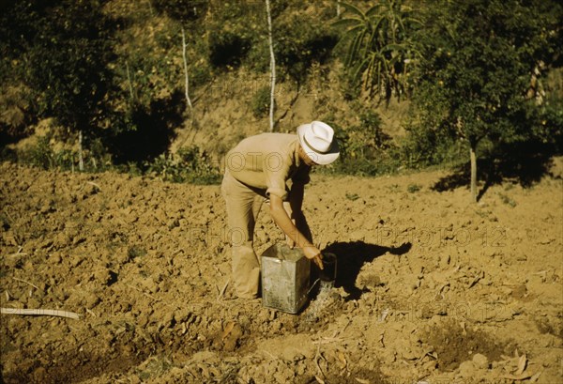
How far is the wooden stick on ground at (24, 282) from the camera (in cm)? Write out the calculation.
Edge pixels: (12, 277), (39, 288)
Real span: about 27.4 cm
Span in the image = sqrt((39 - 12)^2 + (288 - 277)^2) = 29 px
Focal length: about 510 px
Distance from the camera = focal length * real span / span in the image = 510 * 27.4 / 29 = 481.9 cm
